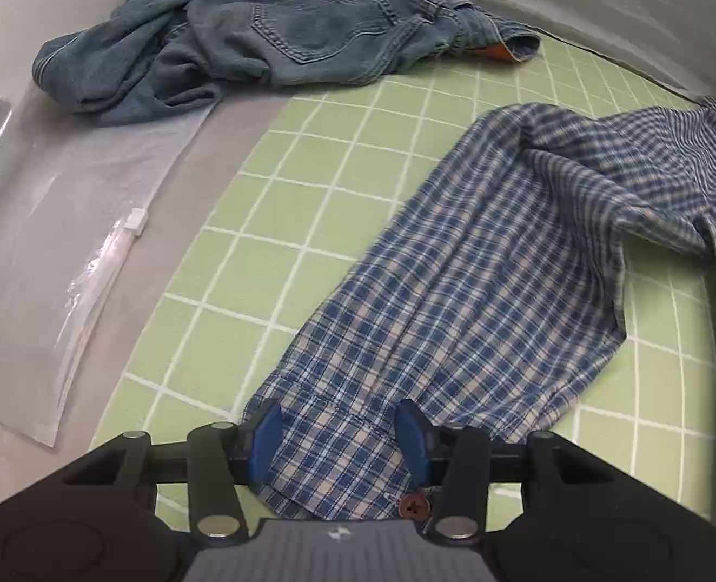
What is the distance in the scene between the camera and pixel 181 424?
0.513 ft

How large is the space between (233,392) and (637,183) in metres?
0.269

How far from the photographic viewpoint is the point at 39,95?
24.4 cm

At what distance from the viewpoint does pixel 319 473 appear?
13.9 centimetres

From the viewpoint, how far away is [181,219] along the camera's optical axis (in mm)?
218

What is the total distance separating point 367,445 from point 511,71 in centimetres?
36.1

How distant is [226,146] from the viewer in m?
0.253

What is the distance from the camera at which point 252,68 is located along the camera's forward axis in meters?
0.272

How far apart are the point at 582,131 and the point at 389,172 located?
5.34 inches

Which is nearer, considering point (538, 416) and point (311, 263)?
point (538, 416)

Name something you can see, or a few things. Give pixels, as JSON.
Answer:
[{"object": "clear zip bag", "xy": [56, 266]}]

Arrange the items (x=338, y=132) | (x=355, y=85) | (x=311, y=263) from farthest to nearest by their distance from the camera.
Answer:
(x=355, y=85) → (x=338, y=132) → (x=311, y=263)

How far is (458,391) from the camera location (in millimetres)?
162

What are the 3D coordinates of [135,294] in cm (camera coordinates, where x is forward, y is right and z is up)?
(19.0, -11.7, -0.1)

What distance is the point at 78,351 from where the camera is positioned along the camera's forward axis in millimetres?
169

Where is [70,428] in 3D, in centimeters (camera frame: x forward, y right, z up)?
(15.0, -13.8, -6.5)

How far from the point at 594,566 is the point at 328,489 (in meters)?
0.108

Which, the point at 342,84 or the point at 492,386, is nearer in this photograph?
the point at 492,386
